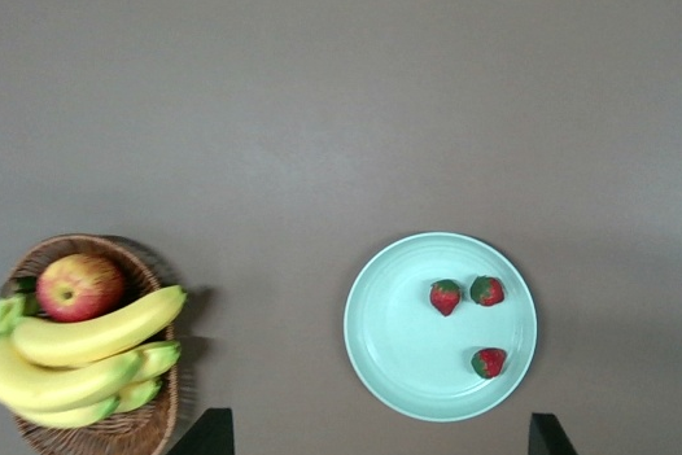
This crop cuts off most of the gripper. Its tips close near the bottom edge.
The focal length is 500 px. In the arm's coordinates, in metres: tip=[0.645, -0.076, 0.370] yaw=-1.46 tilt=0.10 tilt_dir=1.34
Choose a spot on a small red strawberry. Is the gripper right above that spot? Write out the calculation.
Small red strawberry: pixel (445, 292)
Going straight down, the gripper lands at: (435, 293)
Offset right in the picture ≈ 0.010 m
Offset up in the picture ≈ 0.002 m
Picture right, in the arm's axes = (cos(yaw), sin(yaw)) = (cos(-1.46), sin(-1.46)) = (0.111, -0.994)
Picture up, in the arm's axes = (-sin(yaw), cos(yaw)) = (0.994, 0.111)
Move = offset right · picture right + offset up · picture up = 0.010 · (0.111, -0.994) + 0.002 · (0.994, 0.111) = (0.003, -0.010) m
Goal = tip + move = (0.645, -0.076) + (0.003, -0.010) = (0.648, -0.086) m
Distance to move = √(0.003² + (-0.010)²) = 0.010 m
Lined up (within 0.02 m)? 0.010 < 0.02, so yes
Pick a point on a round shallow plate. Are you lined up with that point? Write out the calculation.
Round shallow plate: pixel (411, 353)
Going straight down, the gripper lands at: (435, 293)
Offset right in the picture ≈ -0.029 m
Offset up in the picture ≈ -0.068 m
Picture right, in the arm's axes = (cos(yaw), sin(yaw)) = (cos(-1.46), sin(-1.46)) = (0.111, -0.994)
Picture up, in the arm's axes = (-sin(yaw), cos(yaw)) = (0.994, 0.111)
Move = offset right · picture right + offset up · picture up = -0.029 · (0.111, -0.994) + (-0.068) · (0.994, 0.111) = (-0.071, 0.021) m
Goal = tip + move = (0.645, -0.076) + (-0.071, 0.021) = (0.574, -0.055) m
Distance to move = √((-0.071)² + 0.021²) = 0.074 m
Lined up (within 0.02 m)? 0.074 ≥ 0.02, so no
